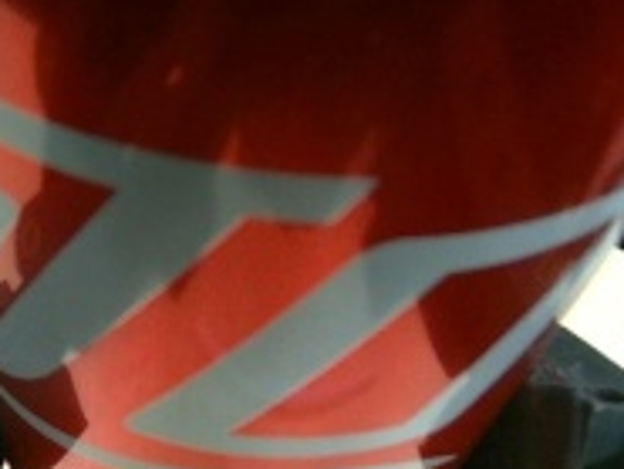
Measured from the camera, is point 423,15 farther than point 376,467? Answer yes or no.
No.

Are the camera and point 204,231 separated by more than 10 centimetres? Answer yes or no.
No.

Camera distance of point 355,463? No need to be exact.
Approx. 6 centimetres.

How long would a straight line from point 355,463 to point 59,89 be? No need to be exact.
Approx. 4 centimetres.

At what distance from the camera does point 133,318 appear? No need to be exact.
Approx. 5 centimetres.

